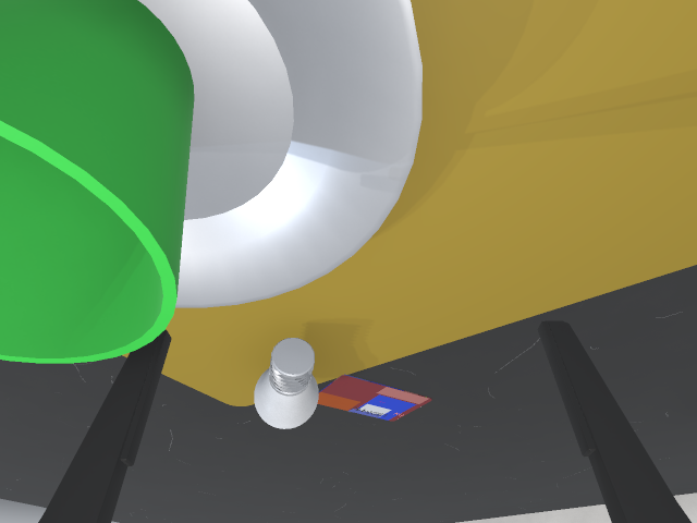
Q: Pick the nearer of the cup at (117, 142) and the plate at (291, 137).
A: The cup
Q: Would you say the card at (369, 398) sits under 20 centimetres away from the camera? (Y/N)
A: N
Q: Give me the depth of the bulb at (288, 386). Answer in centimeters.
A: 25.4 centimetres
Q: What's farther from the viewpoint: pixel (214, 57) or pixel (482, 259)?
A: Pixel (482, 259)
